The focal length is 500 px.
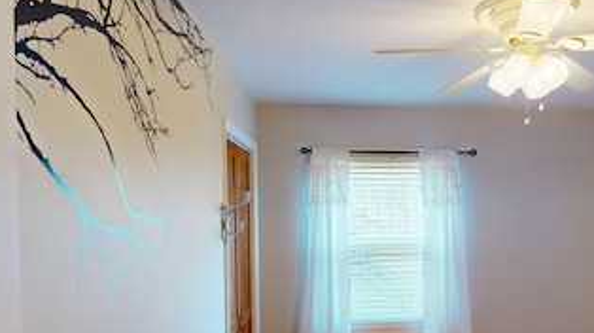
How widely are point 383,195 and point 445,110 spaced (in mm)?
786

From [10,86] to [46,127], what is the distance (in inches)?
10.3

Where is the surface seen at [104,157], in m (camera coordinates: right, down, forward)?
(-0.42, -0.01, 1.27)

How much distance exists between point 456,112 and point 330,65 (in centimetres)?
138

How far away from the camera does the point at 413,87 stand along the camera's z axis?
302cm

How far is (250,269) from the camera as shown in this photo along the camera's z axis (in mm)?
3329

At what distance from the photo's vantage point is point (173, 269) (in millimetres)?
1723

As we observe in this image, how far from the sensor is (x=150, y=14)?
1647 millimetres

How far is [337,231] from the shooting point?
3.48m

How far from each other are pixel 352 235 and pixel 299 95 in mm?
1039

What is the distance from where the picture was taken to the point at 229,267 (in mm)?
2726

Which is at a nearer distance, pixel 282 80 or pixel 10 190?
pixel 10 190

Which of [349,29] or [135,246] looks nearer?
[135,246]

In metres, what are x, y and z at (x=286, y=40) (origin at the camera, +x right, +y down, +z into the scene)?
(-0.02, -0.54, 2.32)

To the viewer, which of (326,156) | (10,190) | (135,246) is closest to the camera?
(10,190)

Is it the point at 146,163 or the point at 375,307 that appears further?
the point at 375,307

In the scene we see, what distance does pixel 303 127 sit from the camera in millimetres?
3663

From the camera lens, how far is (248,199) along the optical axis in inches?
130

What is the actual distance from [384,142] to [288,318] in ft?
4.77

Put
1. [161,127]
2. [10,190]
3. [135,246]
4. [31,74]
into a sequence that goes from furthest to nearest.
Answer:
[161,127]
[135,246]
[31,74]
[10,190]

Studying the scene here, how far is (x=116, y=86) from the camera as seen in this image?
1.38 m

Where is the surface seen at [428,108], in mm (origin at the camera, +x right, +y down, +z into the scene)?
(982, -420, 3590)

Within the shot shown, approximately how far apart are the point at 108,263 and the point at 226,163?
143 cm
